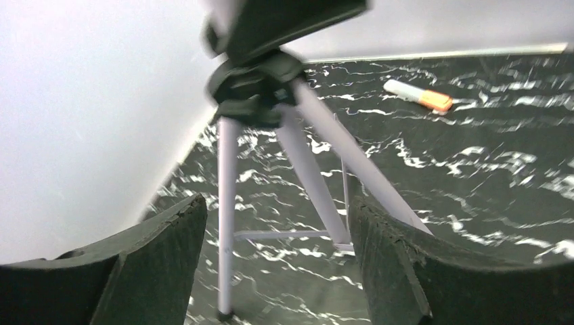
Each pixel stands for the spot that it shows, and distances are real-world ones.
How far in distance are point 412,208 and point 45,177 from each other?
21.01 inches

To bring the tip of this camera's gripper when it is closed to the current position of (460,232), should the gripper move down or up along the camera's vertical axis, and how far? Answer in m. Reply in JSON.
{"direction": "down", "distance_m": 0.061}

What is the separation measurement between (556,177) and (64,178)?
0.68 meters

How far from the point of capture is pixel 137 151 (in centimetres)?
55.6

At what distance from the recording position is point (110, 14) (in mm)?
492

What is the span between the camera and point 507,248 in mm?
312

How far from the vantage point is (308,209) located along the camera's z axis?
1.413 ft

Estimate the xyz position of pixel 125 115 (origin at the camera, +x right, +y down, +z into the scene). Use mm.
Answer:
(-285, -91, 531)

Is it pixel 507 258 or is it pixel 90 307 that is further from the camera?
pixel 507 258

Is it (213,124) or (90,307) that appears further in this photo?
(213,124)

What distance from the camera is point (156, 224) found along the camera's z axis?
99 mm

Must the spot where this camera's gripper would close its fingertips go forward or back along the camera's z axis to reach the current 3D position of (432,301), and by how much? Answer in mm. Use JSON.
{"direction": "back", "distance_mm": 82}

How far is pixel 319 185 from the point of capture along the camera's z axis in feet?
0.83

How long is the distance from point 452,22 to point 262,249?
0.52m

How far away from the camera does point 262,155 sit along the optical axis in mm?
536

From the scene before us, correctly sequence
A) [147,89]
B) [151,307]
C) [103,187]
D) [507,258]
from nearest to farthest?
[151,307], [507,258], [103,187], [147,89]

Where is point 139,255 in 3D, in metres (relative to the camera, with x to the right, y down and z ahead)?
(-0.039, 0.025, 0.080)

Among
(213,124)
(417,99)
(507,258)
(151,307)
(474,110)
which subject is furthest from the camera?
(213,124)

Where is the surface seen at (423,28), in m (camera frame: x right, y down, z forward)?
(0.271, -0.261, 0.555)

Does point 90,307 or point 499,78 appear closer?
point 90,307

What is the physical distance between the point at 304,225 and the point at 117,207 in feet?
1.16

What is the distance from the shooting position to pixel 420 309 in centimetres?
7.4

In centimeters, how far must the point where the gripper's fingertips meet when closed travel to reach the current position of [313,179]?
9.9

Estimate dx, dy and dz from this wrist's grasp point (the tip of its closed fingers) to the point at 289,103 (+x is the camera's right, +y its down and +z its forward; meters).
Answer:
(0.007, -0.052, 0.015)

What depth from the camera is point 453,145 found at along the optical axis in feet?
1.35

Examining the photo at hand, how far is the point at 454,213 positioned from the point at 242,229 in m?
0.29

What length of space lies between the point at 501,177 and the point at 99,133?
0.61 metres
